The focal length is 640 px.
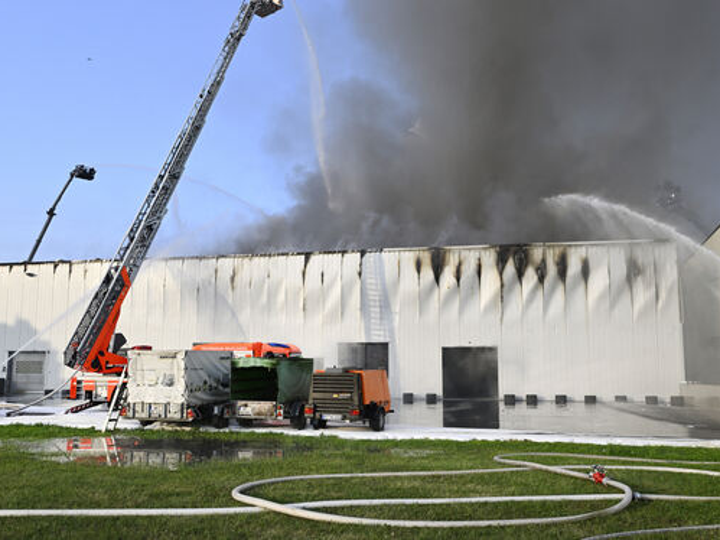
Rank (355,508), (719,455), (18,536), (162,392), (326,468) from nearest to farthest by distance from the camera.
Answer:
(18,536) → (355,508) → (326,468) → (719,455) → (162,392)

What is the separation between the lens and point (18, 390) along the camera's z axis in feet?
125

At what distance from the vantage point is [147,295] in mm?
37006

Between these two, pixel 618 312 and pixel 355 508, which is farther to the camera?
pixel 618 312

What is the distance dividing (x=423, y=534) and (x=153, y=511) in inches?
114

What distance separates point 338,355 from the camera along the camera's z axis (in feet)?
110

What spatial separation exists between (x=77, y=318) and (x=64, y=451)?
27.5 metres

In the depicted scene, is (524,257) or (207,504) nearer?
(207,504)

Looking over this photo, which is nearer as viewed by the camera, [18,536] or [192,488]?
[18,536]

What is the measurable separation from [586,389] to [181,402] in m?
20.7

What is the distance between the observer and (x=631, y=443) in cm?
1465

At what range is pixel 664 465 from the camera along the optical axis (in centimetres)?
1081

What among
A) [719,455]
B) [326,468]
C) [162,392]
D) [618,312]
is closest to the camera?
[326,468]

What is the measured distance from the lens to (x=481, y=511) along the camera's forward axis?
278 inches

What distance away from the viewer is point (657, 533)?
6216 millimetres

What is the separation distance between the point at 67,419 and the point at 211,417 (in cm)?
551

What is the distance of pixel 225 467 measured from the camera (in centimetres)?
1048

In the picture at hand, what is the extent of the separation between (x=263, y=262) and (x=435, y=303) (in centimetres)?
980

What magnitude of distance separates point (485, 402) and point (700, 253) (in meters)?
14.3

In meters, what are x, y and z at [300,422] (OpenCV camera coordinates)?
(-1.62, 4.17, 17.59)

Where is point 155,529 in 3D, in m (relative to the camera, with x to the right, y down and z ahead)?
(-2.00, 2.52, 6.24)

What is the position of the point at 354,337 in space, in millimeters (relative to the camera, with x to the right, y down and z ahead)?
(-305, 3493, 33467)

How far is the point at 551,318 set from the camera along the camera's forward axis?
31.5 m
